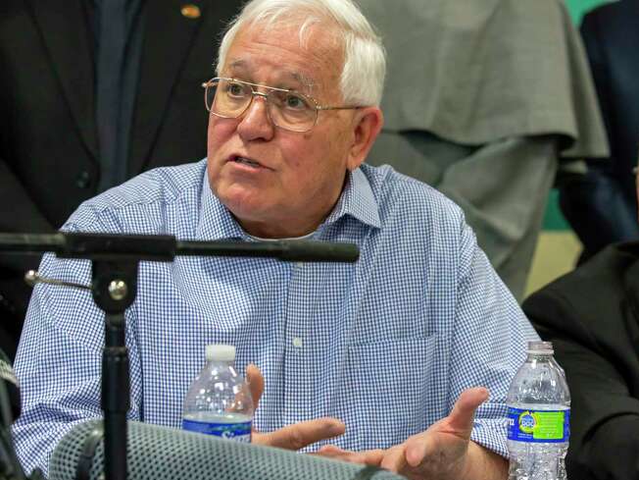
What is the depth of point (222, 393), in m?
4.340
